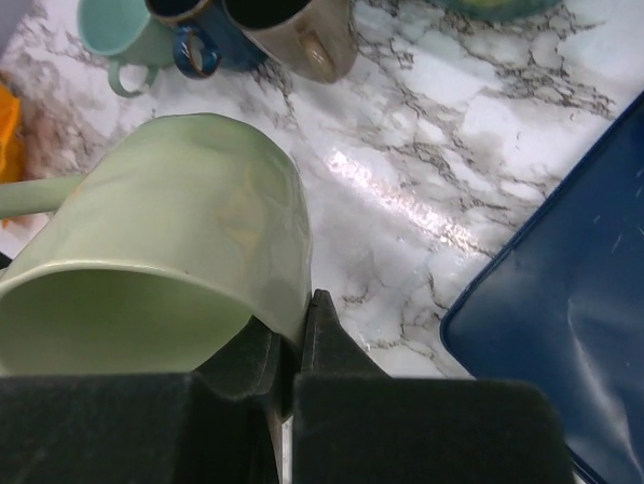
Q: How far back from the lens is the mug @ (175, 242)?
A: From the viewpoint of this photo, the mug @ (175, 242) is 9.7 centimetres away.
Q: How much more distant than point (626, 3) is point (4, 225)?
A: Along the depth axis, point (4, 225) lies beyond point (626, 3) by 18.8 centimetres.
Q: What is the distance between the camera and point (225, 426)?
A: The range from the camera to point (225, 426) is 4.7 centimetres.
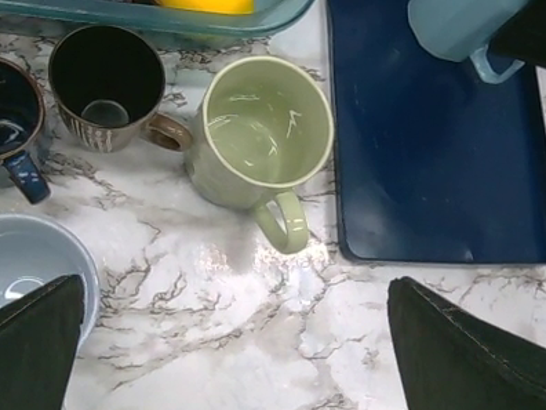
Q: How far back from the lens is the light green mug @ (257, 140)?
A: From the viewpoint of this photo, the light green mug @ (257, 140) is 43.0 centimetres away.
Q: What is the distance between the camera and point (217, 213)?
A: The range from the camera to point (217, 213) is 41.0 centimetres.
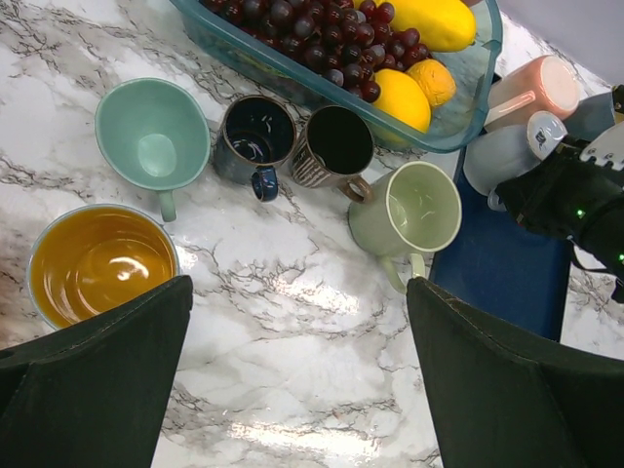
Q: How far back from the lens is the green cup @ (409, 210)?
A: From the viewpoint of this photo, the green cup @ (409, 210) is 43.8 centimetres away.
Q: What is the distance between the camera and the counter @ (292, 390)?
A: The range from the camera to the counter @ (292, 390) is 37.8 centimetres.
